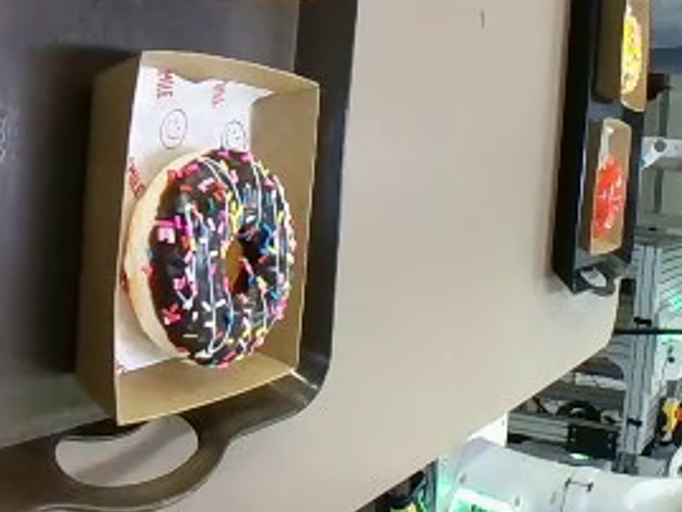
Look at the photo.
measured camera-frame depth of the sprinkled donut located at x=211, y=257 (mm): 376
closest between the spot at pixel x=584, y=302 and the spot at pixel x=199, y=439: spot at pixel x=199, y=439
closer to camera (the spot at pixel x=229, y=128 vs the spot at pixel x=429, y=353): spot at pixel x=229, y=128
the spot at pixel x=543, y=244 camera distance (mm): 899
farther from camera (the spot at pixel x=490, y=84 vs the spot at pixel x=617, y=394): spot at pixel x=617, y=394
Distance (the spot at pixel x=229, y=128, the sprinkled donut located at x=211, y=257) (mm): 70
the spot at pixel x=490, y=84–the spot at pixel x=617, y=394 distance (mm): 2220
